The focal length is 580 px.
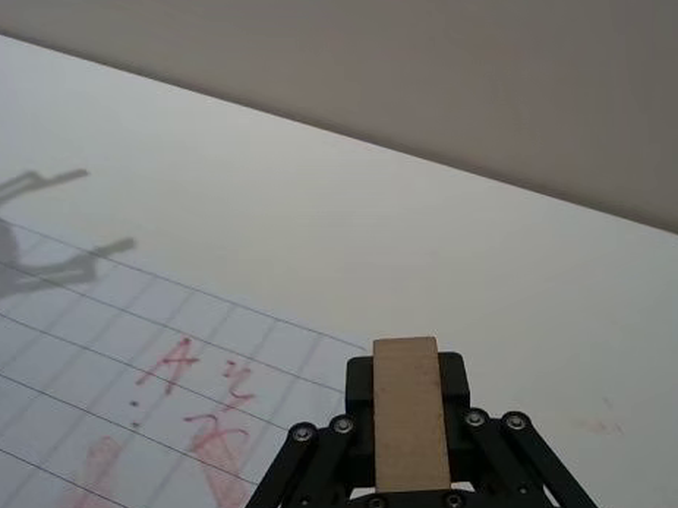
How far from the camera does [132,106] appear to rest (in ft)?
1.51

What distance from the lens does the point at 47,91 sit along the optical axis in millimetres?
468

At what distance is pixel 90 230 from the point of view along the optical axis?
36.0 centimetres

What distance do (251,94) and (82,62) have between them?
0.507 feet

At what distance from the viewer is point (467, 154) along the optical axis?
17.06 inches

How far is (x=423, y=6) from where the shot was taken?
0.38m

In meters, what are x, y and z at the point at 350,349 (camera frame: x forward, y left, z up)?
(0.305, -0.007, -0.049)

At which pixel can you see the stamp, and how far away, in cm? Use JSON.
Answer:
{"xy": [406, 413], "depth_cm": 14.5}

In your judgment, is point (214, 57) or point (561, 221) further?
point (214, 57)

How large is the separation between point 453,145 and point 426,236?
101 millimetres

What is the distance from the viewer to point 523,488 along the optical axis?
0.12 m

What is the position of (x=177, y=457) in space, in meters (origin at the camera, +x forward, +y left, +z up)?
(0.257, 0.068, -0.087)

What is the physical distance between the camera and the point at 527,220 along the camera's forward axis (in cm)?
38.8

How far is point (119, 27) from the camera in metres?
0.49

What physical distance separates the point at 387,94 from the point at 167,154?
16.6 centimetres

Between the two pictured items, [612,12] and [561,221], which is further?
[561,221]

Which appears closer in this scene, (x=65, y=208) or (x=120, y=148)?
(x=65, y=208)

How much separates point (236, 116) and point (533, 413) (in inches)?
12.38
